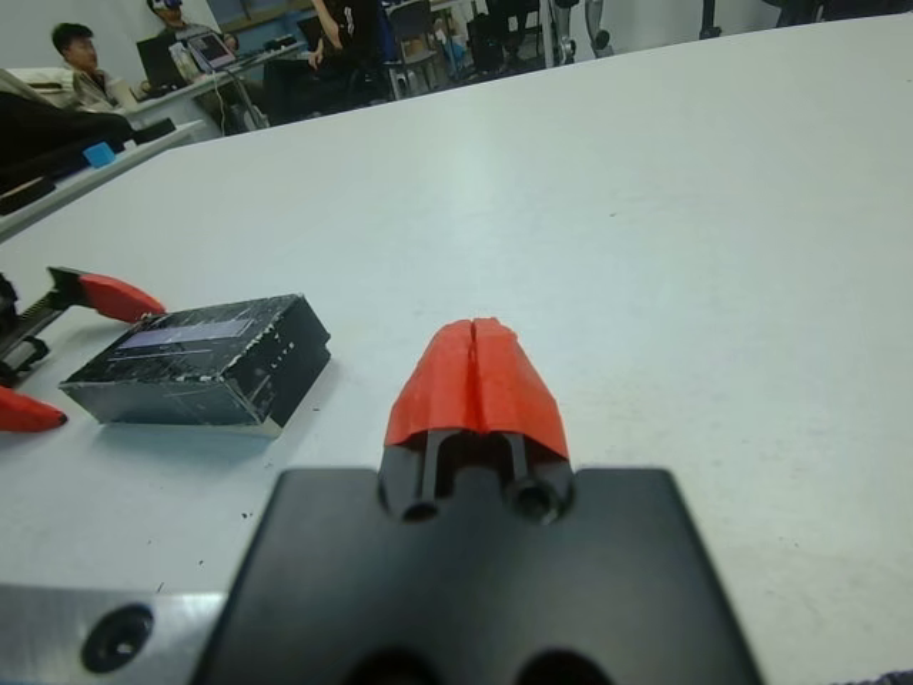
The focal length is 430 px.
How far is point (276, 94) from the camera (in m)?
1.923
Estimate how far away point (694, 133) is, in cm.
27.6
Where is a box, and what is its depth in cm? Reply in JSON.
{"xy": [200, 380], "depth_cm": 15.3}
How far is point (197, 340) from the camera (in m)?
0.175
